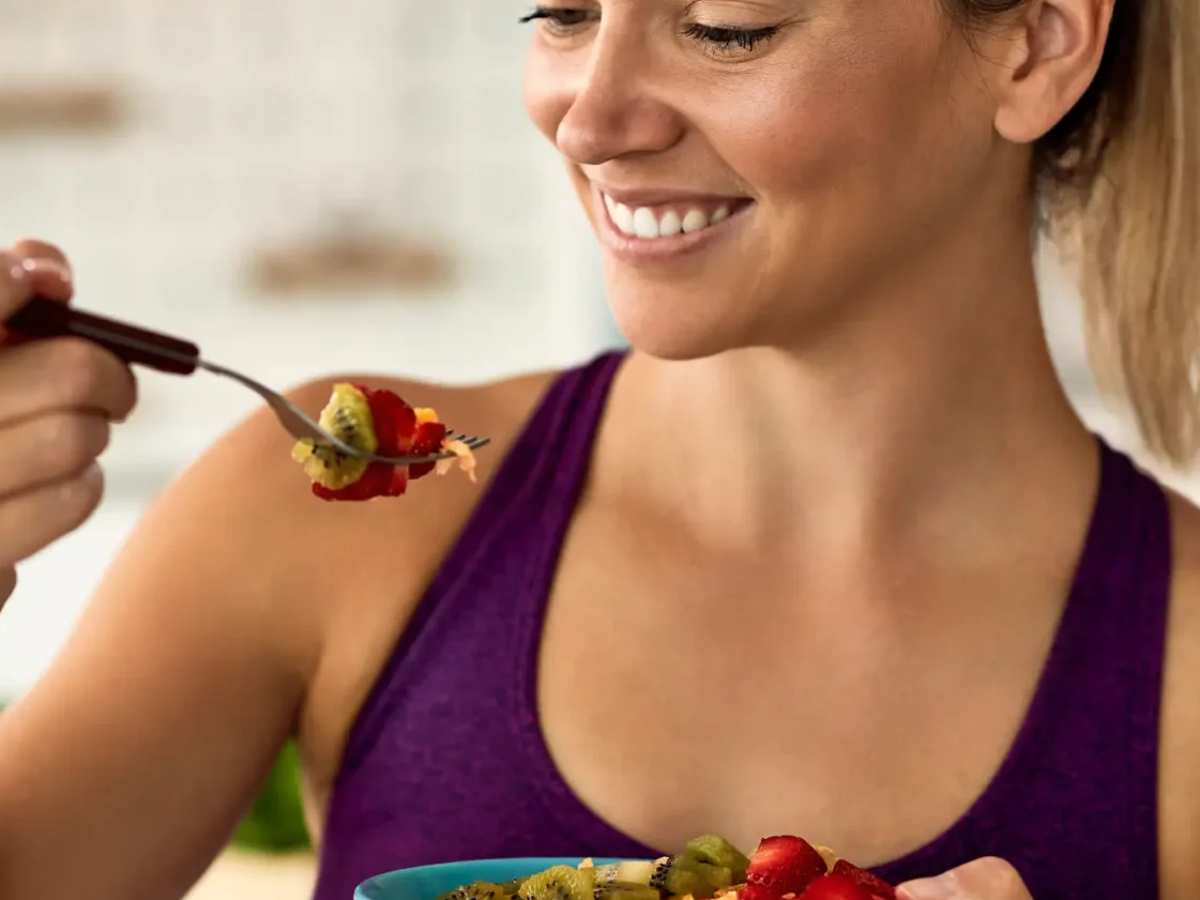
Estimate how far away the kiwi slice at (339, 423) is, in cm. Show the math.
Edge pixels: (367, 397), (310, 480)
True span: about 3.7 cm
Span in the image = sqrt((367 - 310)^2 + (480 - 397)^2) = 101 px
Focal length: about 2280 px
Depth = focal length * true span / span in the image = 2280 * 3.7 / 101 = 83.5 cm
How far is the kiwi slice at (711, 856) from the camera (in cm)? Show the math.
Edge pixels: (685, 846), (745, 877)
True span: about 2.4 cm
Span in the image = sqrt((745 - 685)^2 + (877 - 846)^2) = 68 px
Depth = focal length * true span / span in the image = 2280 * 2.4 / 68 = 80.5 cm
